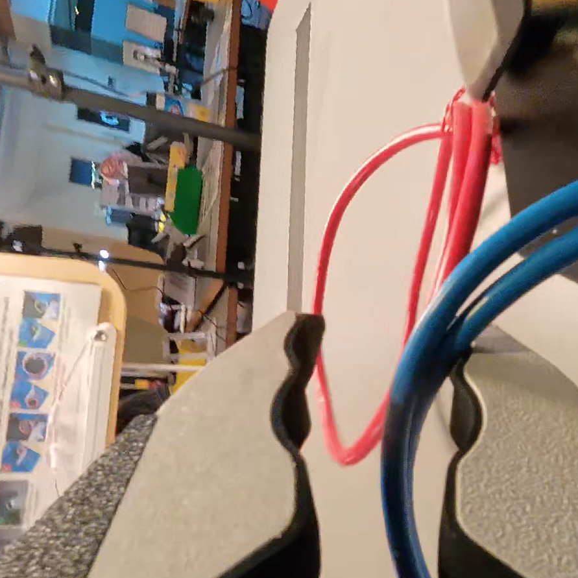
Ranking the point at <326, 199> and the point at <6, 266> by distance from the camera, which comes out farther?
Seen from the camera, of the point at <326, 199> and the point at <6, 266> the further one is the point at <6, 266>.
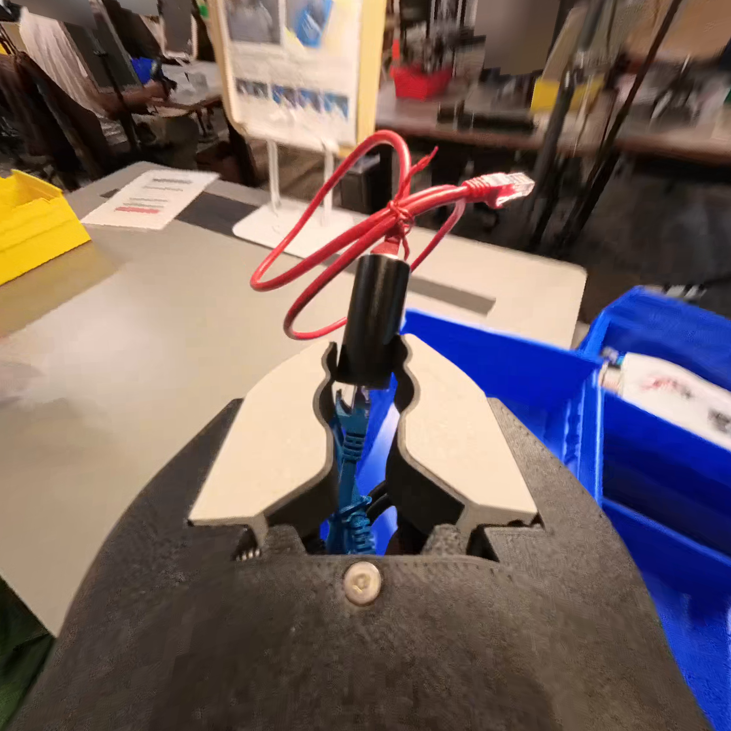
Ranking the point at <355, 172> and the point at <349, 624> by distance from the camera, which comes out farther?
Seen from the camera, of the point at <355, 172> and the point at <349, 624> the further one is the point at <355, 172>.
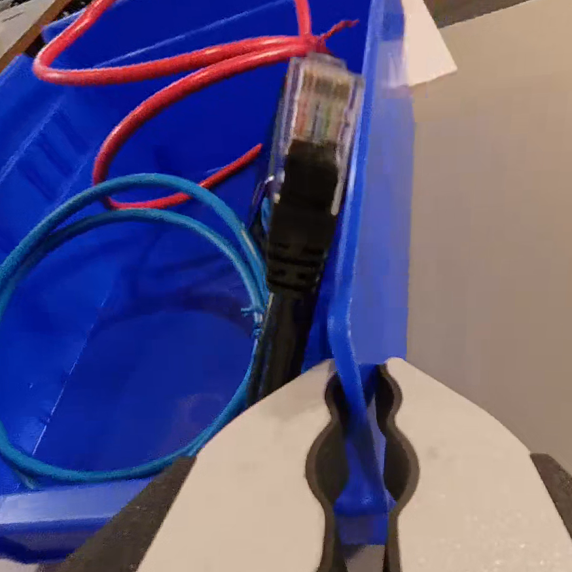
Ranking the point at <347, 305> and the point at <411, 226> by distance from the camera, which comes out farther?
Seen from the camera, of the point at <347, 305> and the point at <411, 226> the further one is the point at <411, 226>.
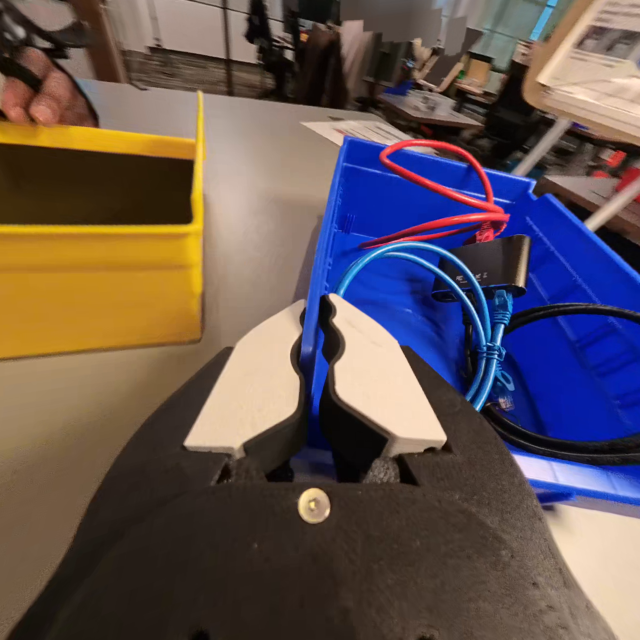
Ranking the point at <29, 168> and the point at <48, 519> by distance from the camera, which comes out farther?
Seen from the camera, of the point at <29, 168> and the point at <48, 519> the further one is the point at <29, 168>.
